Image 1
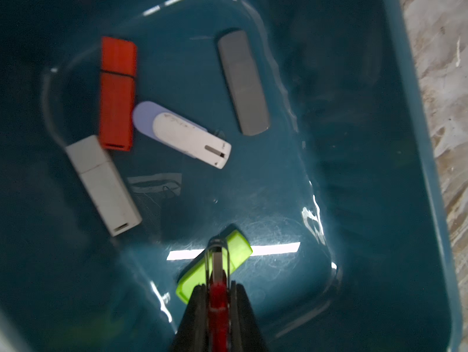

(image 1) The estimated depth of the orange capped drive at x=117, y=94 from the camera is 10.3 cm.
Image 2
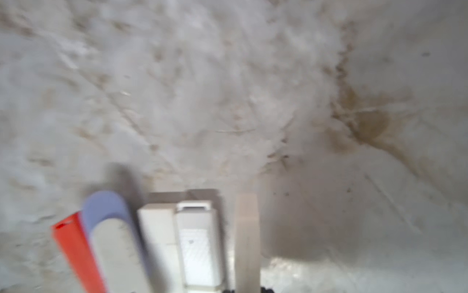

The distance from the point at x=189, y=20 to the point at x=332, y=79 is 6.1 cm.
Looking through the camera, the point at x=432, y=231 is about 9.1 cm away.
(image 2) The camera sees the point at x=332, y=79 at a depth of 9.3 cm.
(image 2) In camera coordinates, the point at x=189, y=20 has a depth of 10.4 cm.
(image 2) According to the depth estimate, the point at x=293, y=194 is 10.3 cm from the camera.
